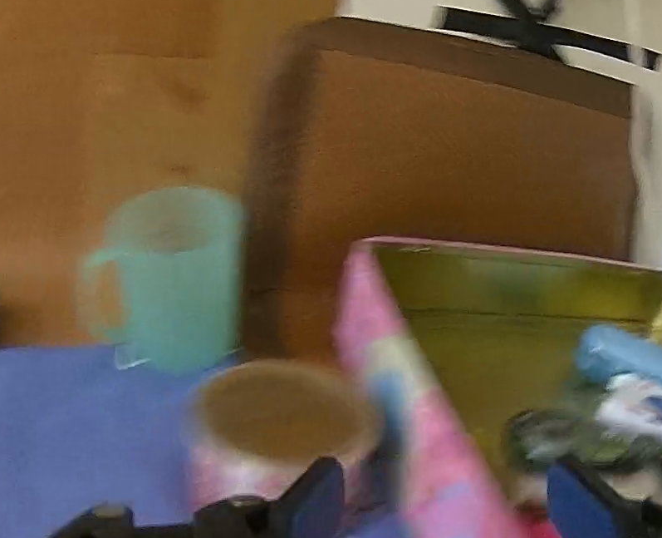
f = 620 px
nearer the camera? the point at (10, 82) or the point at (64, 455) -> It looks like the point at (64, 455) is nearer.
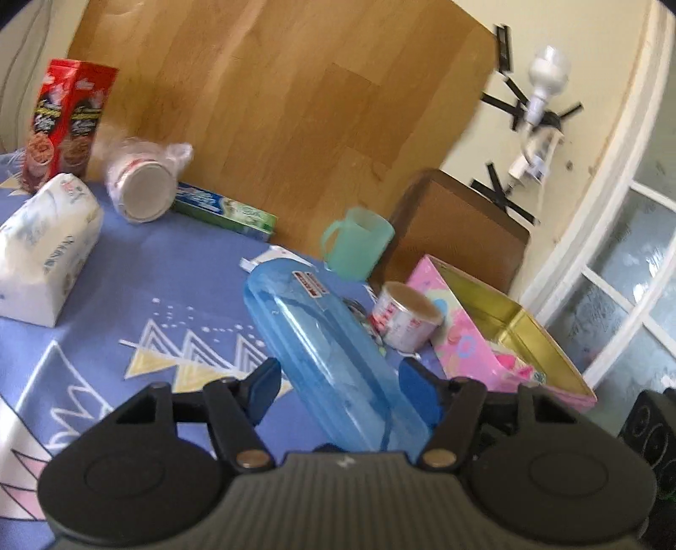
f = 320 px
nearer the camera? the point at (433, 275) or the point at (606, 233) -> It looks like the point at (433, 275) is nearer.
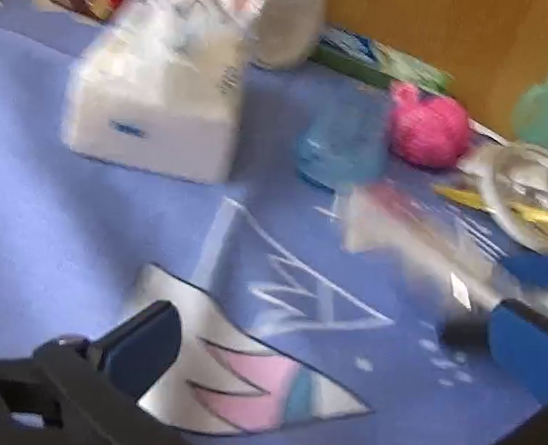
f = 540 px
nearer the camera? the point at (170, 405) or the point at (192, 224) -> It looks like the point at (170, 405) is nearer.
